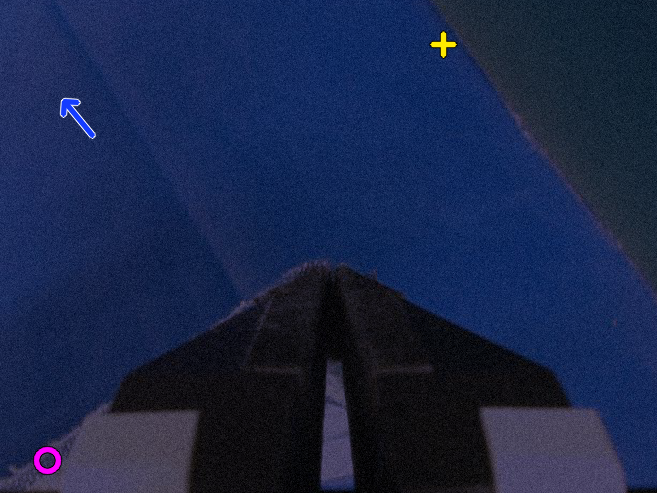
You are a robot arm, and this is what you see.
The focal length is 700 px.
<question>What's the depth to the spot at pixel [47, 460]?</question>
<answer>29.9 cm</answer>
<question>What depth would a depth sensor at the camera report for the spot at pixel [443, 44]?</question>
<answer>37.6 cm</answer>
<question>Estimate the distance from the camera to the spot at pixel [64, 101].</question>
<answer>35.8 cm</answer>
